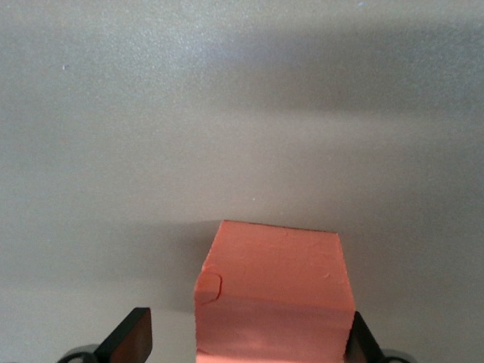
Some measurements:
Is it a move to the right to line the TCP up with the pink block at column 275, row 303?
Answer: Yes
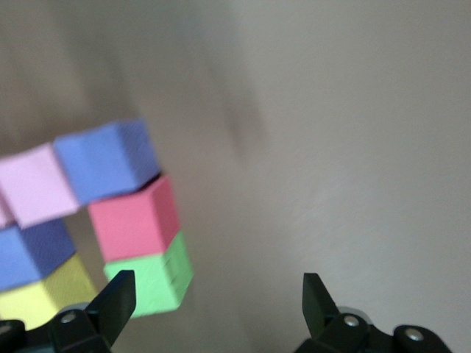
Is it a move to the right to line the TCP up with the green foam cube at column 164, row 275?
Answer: No
